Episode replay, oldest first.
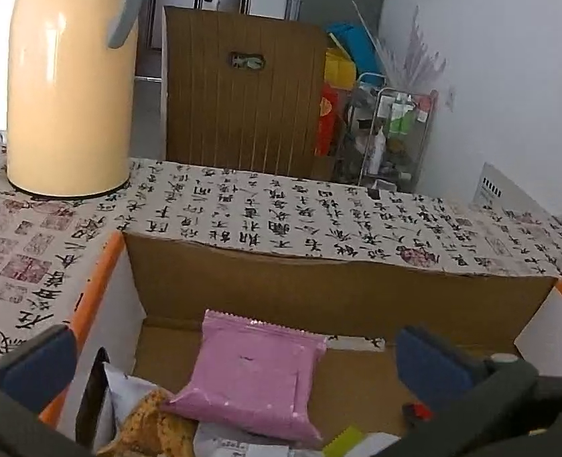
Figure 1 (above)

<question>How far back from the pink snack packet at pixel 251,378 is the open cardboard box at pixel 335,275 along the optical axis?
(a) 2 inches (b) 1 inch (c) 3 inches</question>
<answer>(c) 3 inches</answer>
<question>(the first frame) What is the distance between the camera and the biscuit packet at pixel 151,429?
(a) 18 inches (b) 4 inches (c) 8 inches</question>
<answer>(c) 8 inches</answer>
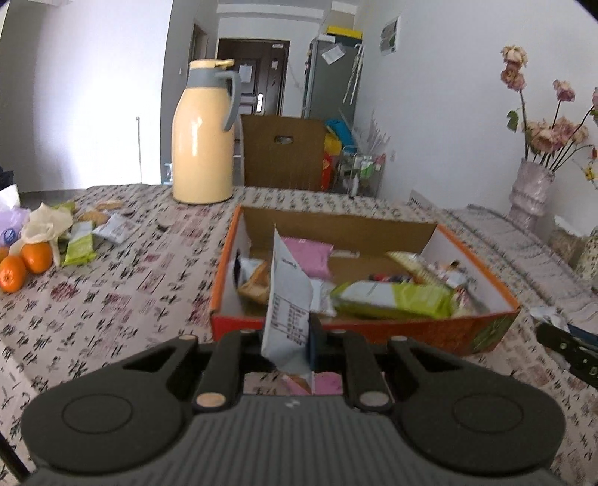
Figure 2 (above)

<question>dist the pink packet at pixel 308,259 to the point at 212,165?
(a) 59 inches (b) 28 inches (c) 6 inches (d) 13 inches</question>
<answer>(d) 13 inches</answer>
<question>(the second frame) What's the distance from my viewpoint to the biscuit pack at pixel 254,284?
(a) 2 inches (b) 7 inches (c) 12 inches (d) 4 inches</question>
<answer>(c) 12 inches</answer>
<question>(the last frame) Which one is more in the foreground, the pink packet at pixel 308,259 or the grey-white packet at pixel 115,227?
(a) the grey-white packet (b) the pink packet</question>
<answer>(b) the pink packet</answer>
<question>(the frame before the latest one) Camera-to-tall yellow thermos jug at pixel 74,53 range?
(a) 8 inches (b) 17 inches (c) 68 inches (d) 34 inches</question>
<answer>(b) 17 inches</answer>
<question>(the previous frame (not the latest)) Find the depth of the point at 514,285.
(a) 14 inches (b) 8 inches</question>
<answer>(a) 14 inches</answer>
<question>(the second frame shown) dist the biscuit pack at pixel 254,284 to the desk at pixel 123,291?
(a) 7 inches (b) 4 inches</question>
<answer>(a) 7 inches</answer>
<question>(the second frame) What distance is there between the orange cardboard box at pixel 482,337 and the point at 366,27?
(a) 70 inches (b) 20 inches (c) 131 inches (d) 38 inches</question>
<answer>(c) 131 inches</answer>
